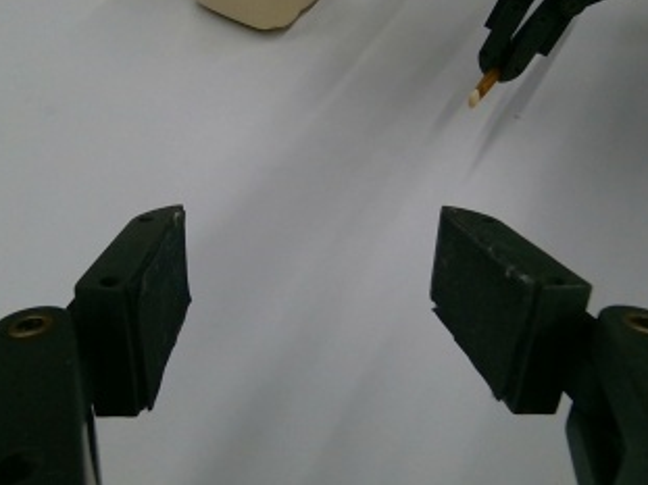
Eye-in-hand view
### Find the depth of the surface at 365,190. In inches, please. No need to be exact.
~10 inches.

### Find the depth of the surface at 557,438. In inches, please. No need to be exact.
~8 inches.

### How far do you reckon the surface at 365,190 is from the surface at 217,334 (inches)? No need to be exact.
~4 inches.

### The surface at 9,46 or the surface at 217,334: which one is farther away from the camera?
The surface at 9,46.

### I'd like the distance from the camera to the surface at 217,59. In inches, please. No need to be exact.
~11 inches.

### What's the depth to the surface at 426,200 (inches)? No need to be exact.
~10 inches.

